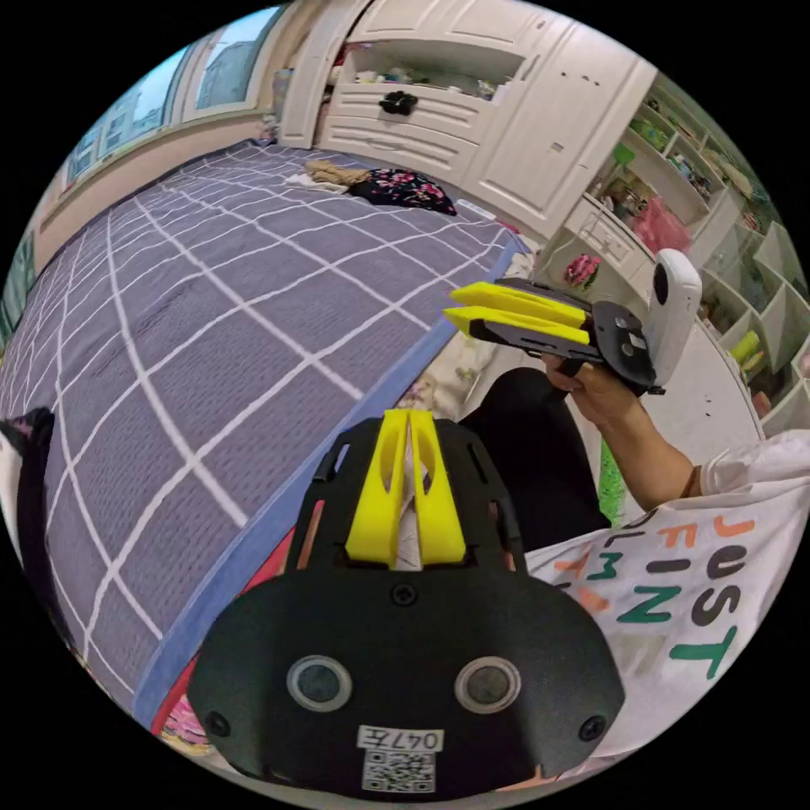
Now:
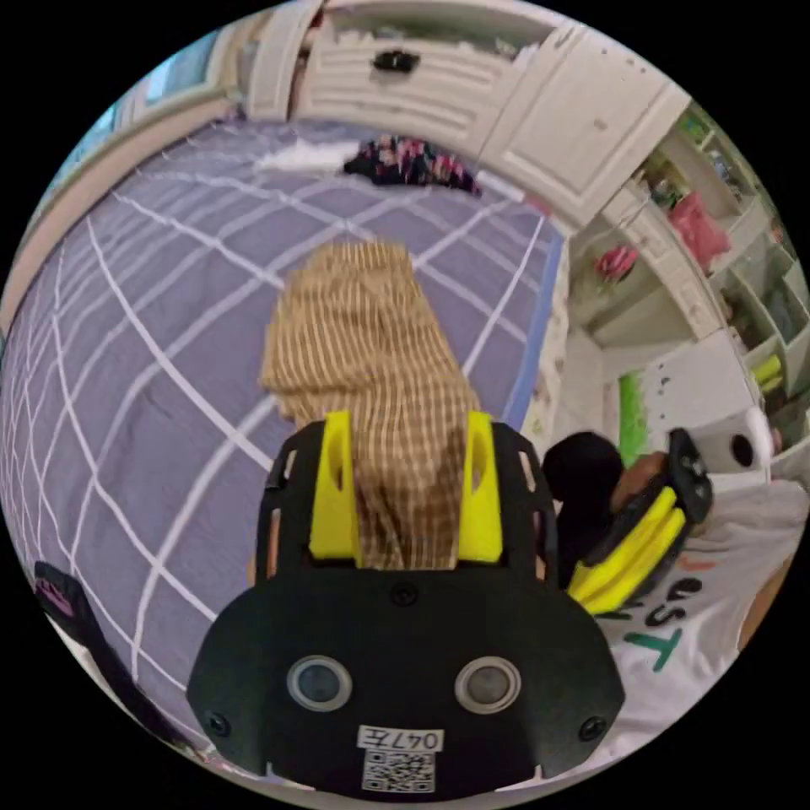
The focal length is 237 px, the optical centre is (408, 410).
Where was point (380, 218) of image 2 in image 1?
[368, 219]
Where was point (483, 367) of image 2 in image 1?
[419, 294]
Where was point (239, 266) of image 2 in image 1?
[268, 235]
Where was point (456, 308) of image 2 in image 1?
[407, 266]
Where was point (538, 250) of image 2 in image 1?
[493, 249]
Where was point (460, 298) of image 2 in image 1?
[412, 263]
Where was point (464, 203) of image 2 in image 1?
[439, 217]
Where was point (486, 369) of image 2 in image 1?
[420, 295]
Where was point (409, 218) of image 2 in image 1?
[389, 222]
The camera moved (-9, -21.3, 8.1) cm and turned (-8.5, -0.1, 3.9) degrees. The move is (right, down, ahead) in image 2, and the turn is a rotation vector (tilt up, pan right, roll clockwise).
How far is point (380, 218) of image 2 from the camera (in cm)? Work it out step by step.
In image 1: (368, 219)
Lens distortion: too large to triangulate
Depth by eye ≈ 34.6 cm
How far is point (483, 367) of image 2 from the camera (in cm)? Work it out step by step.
In image 1: (419, 294)
Lens distortion: too large to triangulate
Depth by eye ≈ 28.3 cm
